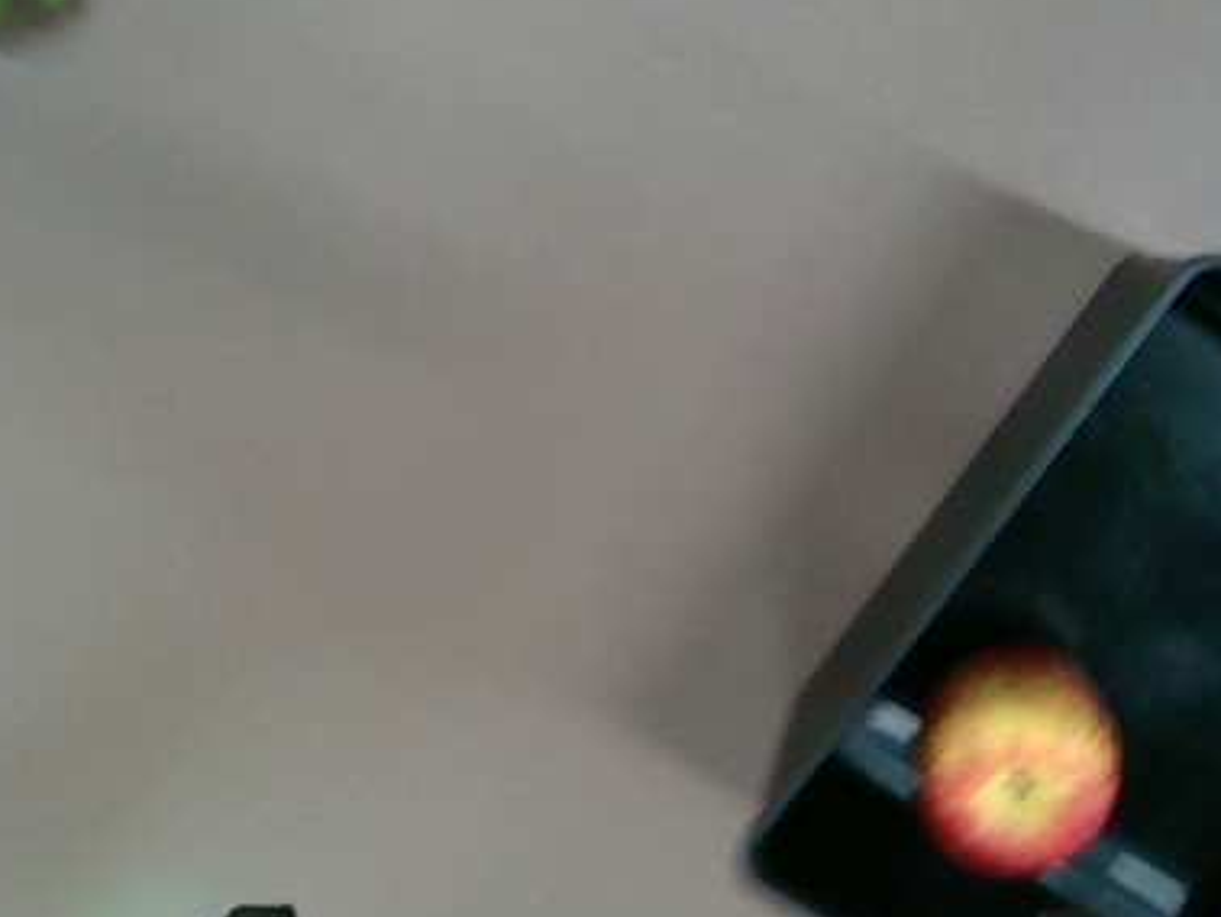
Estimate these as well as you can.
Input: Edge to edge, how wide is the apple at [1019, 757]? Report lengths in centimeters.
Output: 6.7 cm
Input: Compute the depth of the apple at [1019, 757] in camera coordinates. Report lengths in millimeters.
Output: 414 mm
